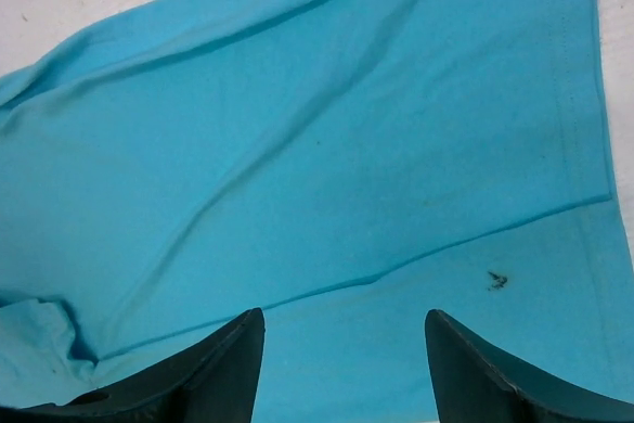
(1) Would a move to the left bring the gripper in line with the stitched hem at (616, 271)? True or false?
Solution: false
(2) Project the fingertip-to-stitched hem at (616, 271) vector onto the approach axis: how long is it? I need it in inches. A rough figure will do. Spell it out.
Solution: two inches
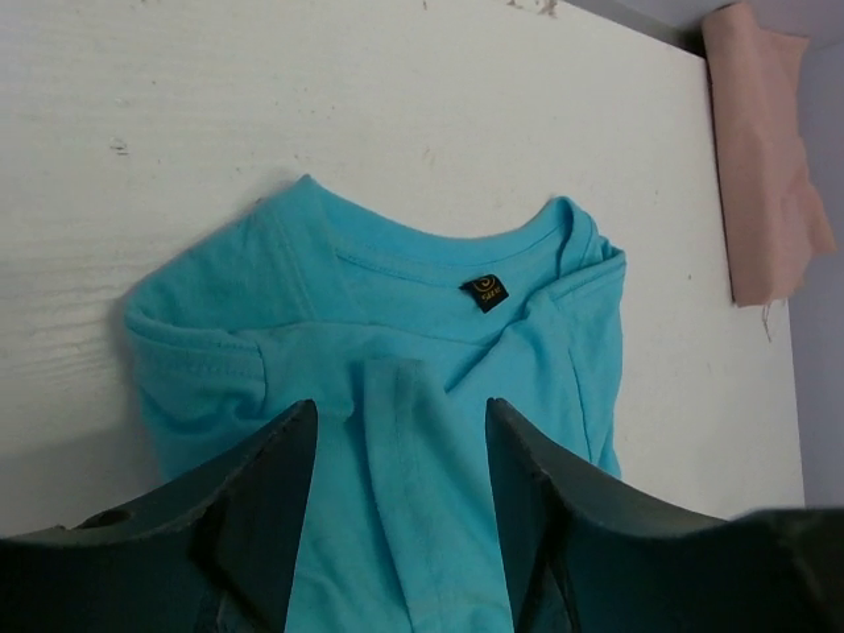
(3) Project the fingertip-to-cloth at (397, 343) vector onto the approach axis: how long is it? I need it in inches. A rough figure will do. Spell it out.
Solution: two inches
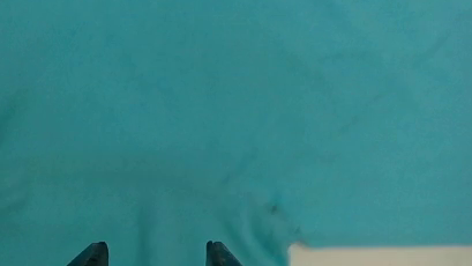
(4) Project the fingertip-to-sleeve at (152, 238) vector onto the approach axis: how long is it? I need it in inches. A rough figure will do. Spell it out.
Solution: three inches
